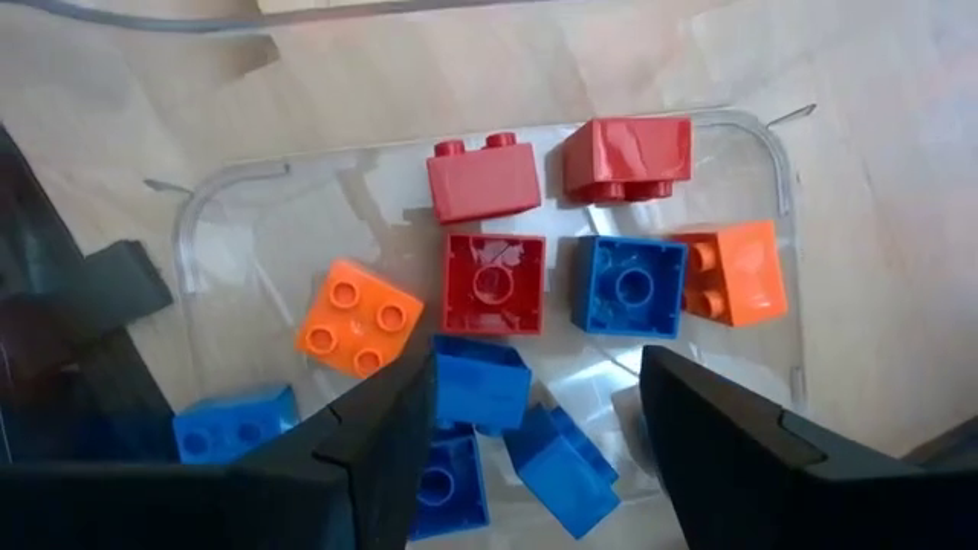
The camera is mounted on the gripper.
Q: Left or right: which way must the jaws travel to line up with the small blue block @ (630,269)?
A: right
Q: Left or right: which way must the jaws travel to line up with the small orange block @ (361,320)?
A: left
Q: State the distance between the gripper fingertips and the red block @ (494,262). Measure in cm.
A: 5.5 cm
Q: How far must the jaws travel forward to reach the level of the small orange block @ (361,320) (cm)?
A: 4.7 cm
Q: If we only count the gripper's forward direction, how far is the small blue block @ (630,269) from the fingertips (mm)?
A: 59 mm
